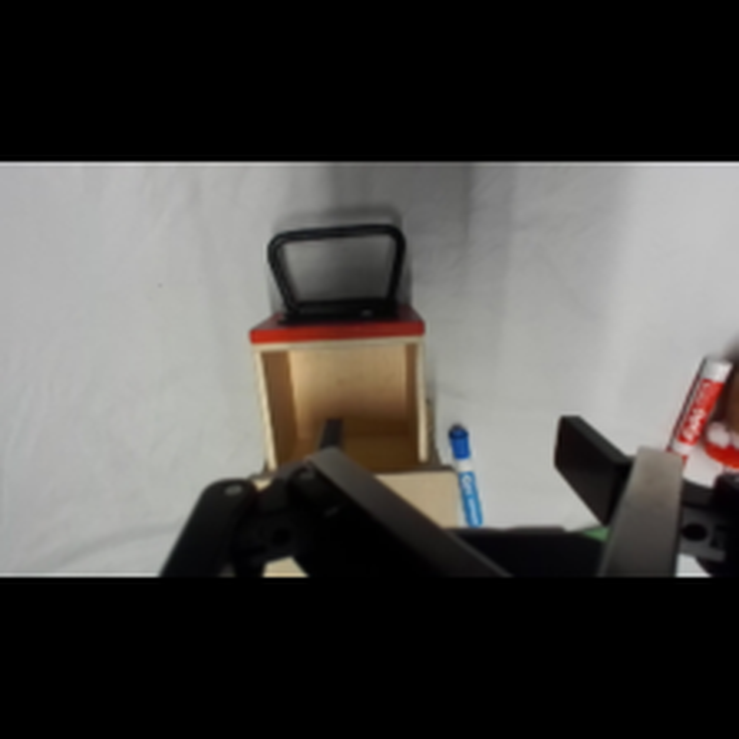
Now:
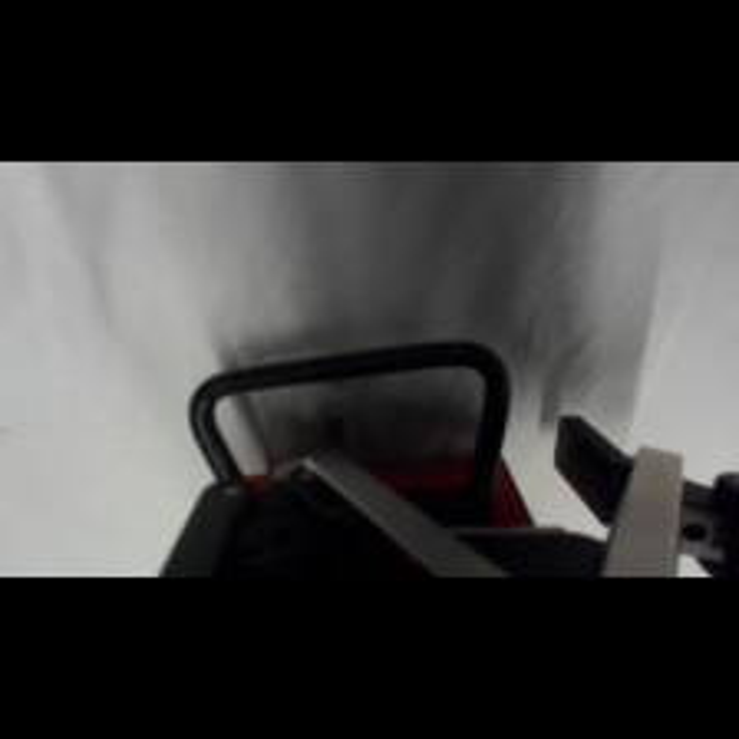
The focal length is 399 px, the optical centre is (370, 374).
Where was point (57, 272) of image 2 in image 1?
[211, 211]
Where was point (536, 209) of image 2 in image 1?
[425, 207]
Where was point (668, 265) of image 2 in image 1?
[481, 239]
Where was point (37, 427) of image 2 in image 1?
[178, 289]
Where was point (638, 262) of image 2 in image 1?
[468, 236]
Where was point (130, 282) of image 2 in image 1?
[243, 219]
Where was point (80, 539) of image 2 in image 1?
[182, 360]
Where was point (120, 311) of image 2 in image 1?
[235, 233]
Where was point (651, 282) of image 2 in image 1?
[475, 245]
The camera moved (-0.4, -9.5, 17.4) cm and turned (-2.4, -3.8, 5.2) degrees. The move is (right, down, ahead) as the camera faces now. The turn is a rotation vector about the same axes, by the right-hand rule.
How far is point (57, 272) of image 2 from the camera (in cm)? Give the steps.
Same point in image 1: (211, 211)
Lens distortion: small
Corrected for the turn = (211, 211) rotated by (2.4, 3.8, -5.2) degrees = (224, 209)
Parallax in x = 224 - 57 = 167 px
Pixels from centre = 224 - 370 = -146 px
Depth = (focal length * move right - pixels from centre * move ahead) / parallax = (399 * (-0.4) - (-146) * 17.4) / 167 = (-159.6 - (-2540.4)) / 167 = 2380.8 / 167 = 14.3 cm
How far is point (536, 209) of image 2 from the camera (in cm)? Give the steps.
Same point in image 1: (425, 207)
Lens distortion: small
Corrected for the turn = (425, 207) rotated by (2.4, 3.8, -5.2) degrees = (437, 179)
Parallax in x = 437 - 536 = -99 px
Pixels from centre = 437 - 370 = 67 px
Depth = (focal length * move right - pixels from centre * move ahead) / parallax = (399 * (-0.4) - 67 * 17.4) / (-99) = (-159.6 - 1165.8) / (-99) = -1325.4 / (-99) = 13.4 cm
